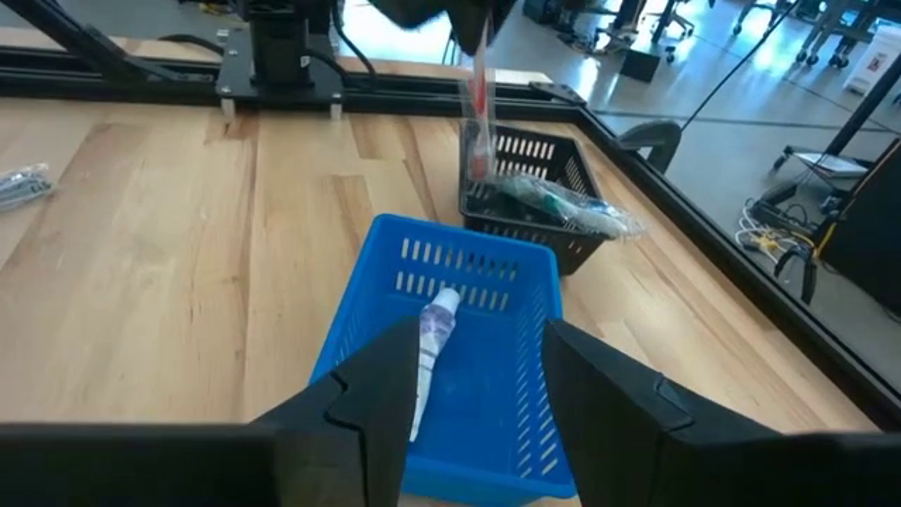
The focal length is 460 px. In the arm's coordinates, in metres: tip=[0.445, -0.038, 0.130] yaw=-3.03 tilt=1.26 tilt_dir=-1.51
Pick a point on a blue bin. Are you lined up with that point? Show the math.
Blue bin: pixel (470, 451)
Spot straight below the gripper: below the image
Offset right in the image ≈ 0.024 m
Offset up in the image ≈ 0.047 m
Image right, in the arm's axes = (cos(yaw), sin(yaw)) = (cos(-3.03), sin(-3.03)) = (-0.994, -0.111)
Image up, in the arm's axes = (-sin(yaw), cos(yaw)) = (0.111, -0.994)
Move = offset right * image right + offset up * image up = 0.024 * (-0.994, -0.111) + 0.047 * (0.111, -0.994) = (-0.019, -0.049) m
Goal = tip + move = (0.445, -0.038) + (-0.019, -0.049) = (0.426, -0.087) m
Length of the move = sqrt((-0.019)^2 + (-0.049)^2) = 0.053 m
Lined up (within 0.02 m)? 0.053 >= 0.02, so no
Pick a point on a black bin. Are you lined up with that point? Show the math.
Black bin: pixel (542, 155)
Spot straight below the gripper: below the image
Offset right in the image ≈ 0.098 m
Offset up in the image ≈ 0.331 m
Image right, in the arm's axes = (cos(yaw), sin(yaw)) = (cos(-3.03), sin(-3.03)) = (-0.994, -0.111)
Image up, in the arm's axes = (-sin(yaw), cos(yaw)) = (0.111, -0.994)
Move = offset right * image right + offset up * image up = 0.098 * (-0.994, -0.111) + 0.331 * (0.111, -0.994) = (-0.061, -0.340) m
Goal = tip + move = (0.445, -0.038) + (-0.061, -0.340) = (0.384, -0.378) m
Length of the move = sqrt((-0.061)^2 + (-0.340)^2) = 0.345 m
Lined up (within 0.02 m)? 0.345 >= 0.02, so no
